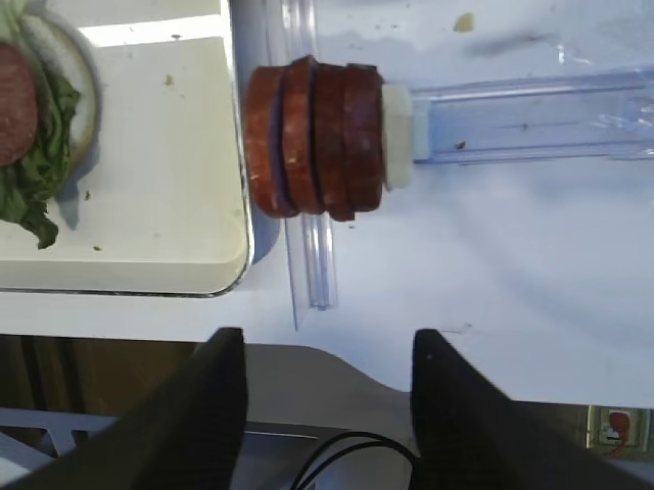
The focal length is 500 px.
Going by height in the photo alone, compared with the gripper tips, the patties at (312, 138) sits higher.
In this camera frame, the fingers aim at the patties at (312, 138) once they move up.
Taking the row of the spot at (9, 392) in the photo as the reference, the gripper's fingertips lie above it.
